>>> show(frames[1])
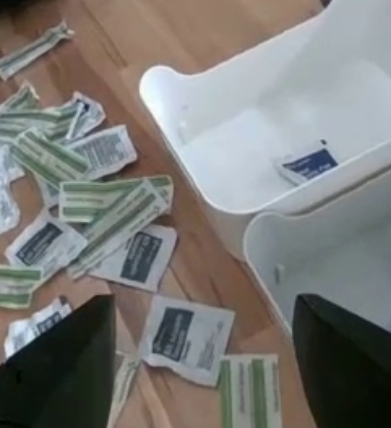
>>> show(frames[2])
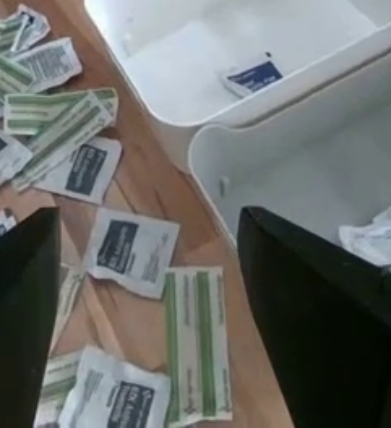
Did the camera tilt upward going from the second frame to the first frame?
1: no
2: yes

2

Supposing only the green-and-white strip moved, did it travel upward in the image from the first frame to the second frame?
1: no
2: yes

2

